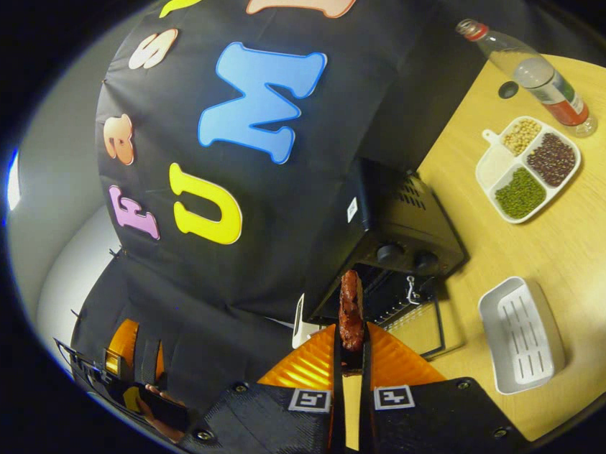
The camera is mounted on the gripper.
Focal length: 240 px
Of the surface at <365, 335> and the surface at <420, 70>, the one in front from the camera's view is the surface at <365, 335>.
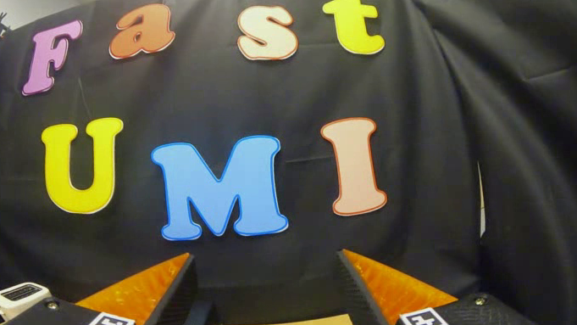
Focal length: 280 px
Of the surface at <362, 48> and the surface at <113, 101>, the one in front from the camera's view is the surface at <113, 101>.
